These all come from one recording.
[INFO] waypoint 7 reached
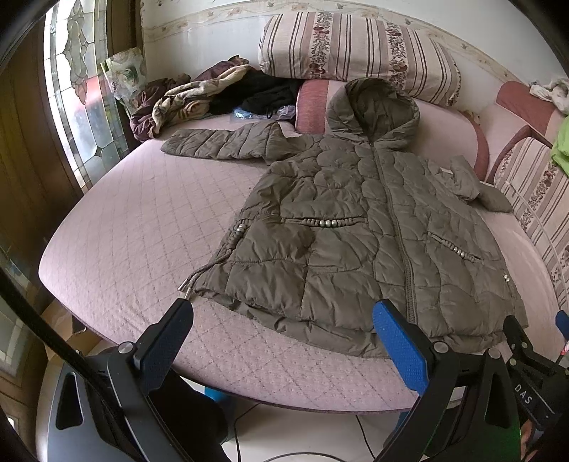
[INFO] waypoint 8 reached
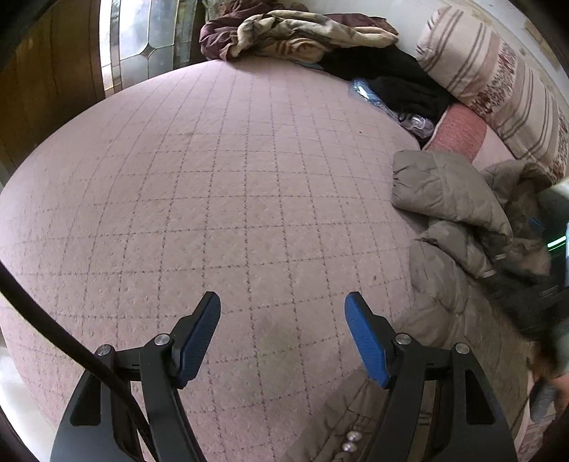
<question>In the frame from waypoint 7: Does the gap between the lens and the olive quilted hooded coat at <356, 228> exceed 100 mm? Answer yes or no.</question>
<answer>Yes</answer>
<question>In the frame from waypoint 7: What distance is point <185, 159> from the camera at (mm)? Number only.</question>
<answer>523</answer>
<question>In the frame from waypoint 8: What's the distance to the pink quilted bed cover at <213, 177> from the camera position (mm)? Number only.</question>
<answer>204</answer>
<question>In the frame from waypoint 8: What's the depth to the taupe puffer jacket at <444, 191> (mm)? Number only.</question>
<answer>221</answer>
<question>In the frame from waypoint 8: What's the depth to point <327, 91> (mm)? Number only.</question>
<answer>380</answer>
